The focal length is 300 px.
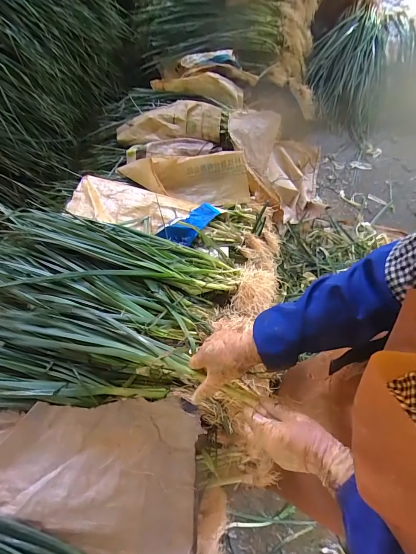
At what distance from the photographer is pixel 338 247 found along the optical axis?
1506mm

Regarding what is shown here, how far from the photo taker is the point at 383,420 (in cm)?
26.6

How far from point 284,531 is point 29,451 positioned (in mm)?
1016

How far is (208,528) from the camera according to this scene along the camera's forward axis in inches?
28.51

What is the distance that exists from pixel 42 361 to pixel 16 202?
3.139 feet

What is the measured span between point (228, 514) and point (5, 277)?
3.732ft

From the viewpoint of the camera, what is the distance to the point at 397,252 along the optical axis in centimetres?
36.2

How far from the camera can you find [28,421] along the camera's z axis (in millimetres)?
649

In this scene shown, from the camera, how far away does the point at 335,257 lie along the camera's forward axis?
1.471m

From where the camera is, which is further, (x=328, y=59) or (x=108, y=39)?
(x=328, y=59)

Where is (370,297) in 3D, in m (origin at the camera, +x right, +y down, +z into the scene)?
(0.209, 0.027, 0.392)

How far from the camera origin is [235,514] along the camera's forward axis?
3.754ft

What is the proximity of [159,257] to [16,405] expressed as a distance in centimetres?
45.8

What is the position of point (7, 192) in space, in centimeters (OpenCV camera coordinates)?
(-87.4, -36.9, 132.6)

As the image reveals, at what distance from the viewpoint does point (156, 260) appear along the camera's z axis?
2.499 ft

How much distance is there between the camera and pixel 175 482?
640 mm

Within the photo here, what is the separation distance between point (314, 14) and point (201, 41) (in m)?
0.621

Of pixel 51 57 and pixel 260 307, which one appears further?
pixel 51 57

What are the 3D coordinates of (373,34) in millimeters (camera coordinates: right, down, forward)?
(992, -1455, 1826)

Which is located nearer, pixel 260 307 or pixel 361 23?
pixel 260 307

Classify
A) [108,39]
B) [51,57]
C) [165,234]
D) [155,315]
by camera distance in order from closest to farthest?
[155,315] → [165,234] → [51,57] → [108,39]

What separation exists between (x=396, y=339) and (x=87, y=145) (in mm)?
1437

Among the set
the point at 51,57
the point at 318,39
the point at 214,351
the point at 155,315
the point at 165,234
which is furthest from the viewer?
the point at 318,39
